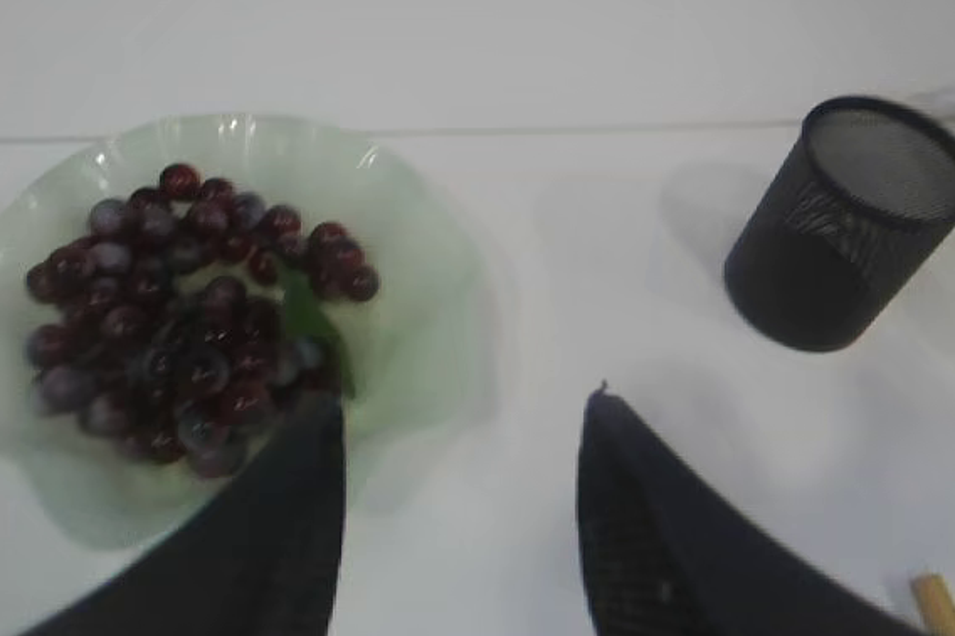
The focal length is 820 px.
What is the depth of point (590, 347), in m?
0.42
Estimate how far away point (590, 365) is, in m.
0.41
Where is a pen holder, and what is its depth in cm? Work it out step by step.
Position in the image: (851, 219)
Edge pixels: (746, 321), (931, 119)
Span in pixels = √((931 - 746)² + (321 - 119)²) = 274 px
Physical span ≈ 13.1 cm
Depth = focal length · physical span / span in pixels = 820 · 13.1 / 274 = 39.2 cm
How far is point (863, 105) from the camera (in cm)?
41.1
